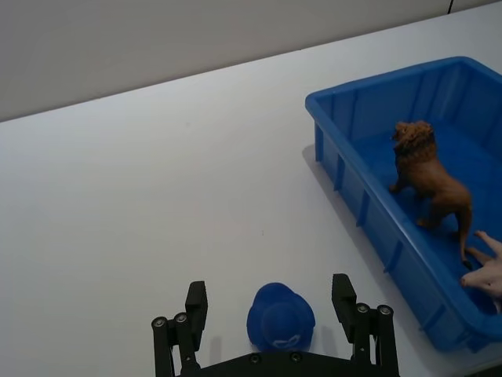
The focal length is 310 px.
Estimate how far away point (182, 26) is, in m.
0.461
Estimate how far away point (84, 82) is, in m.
0.478
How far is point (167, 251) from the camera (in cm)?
27.4
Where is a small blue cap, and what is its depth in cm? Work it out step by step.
Location: (281, 316)
Endpoints: (247, 316), (314, 316)
Size in pixels = 314 - 247 = 67 px
Physical size ~ 4.4 cm
Distance = focal length * physical size / size in pixels = 310 * 4.4 / 67 = 20.4 cm
